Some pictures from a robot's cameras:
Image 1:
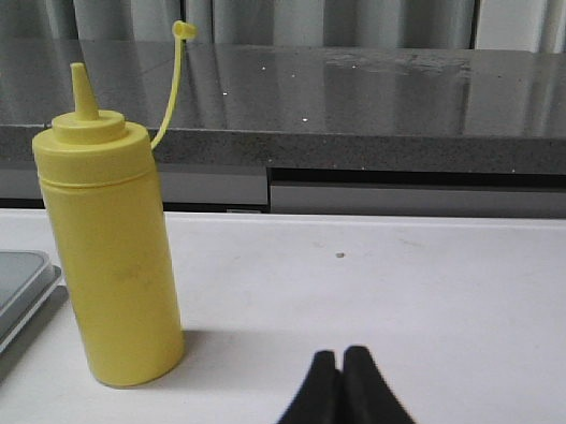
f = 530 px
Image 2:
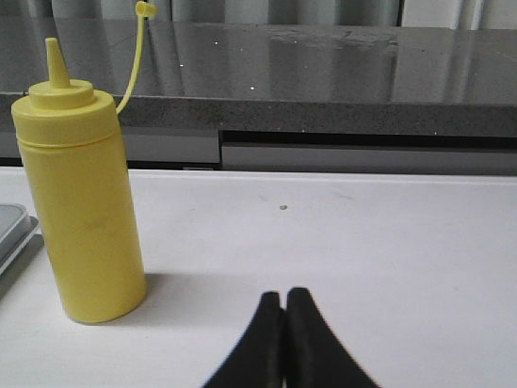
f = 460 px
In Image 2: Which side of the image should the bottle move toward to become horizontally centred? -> right
